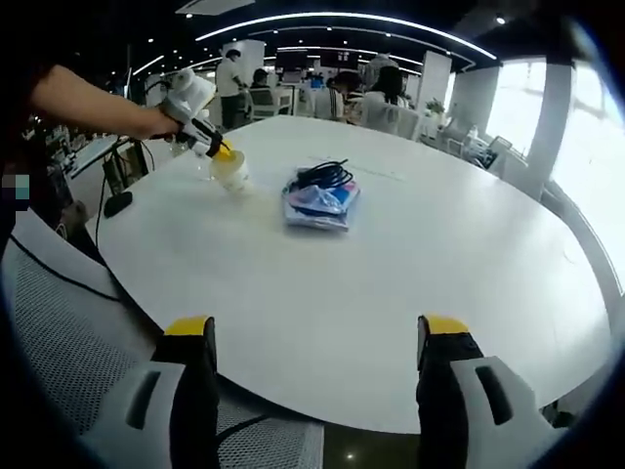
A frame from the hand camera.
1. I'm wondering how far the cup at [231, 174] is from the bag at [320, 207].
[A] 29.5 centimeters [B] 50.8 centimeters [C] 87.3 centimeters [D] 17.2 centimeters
D
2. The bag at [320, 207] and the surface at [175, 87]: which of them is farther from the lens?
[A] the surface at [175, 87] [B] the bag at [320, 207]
B
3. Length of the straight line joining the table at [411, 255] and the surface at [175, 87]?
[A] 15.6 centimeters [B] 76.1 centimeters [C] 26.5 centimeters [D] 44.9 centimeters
D
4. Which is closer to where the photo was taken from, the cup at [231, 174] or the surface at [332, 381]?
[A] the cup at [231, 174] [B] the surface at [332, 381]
B
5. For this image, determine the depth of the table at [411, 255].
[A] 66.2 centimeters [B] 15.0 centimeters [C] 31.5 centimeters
C
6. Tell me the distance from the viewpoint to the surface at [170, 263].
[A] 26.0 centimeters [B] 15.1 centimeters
A
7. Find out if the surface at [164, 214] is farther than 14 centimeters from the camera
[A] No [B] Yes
B
